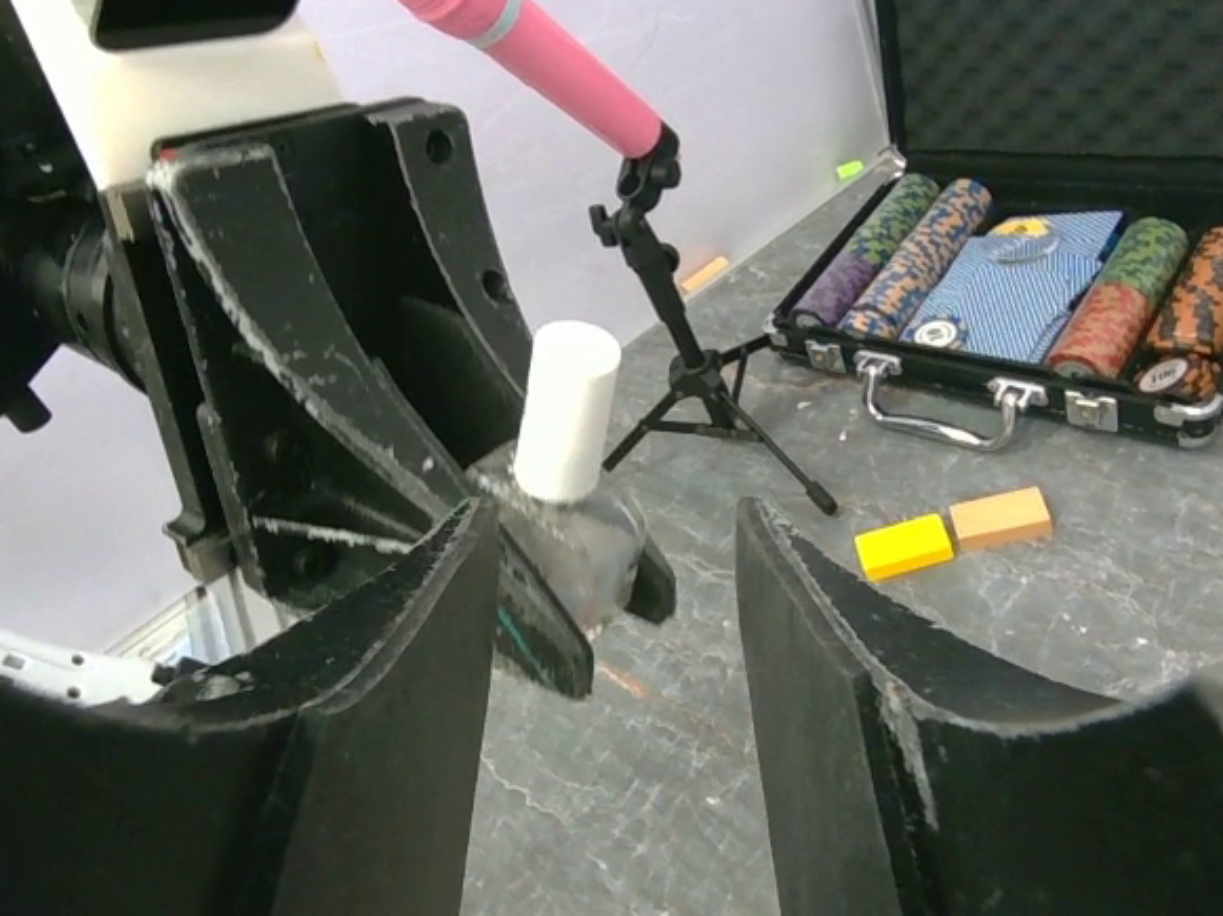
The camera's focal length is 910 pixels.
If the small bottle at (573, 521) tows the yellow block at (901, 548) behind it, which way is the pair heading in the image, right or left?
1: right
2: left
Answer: 2
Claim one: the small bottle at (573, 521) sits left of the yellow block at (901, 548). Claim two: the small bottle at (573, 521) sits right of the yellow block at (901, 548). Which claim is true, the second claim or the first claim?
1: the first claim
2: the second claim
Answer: 1
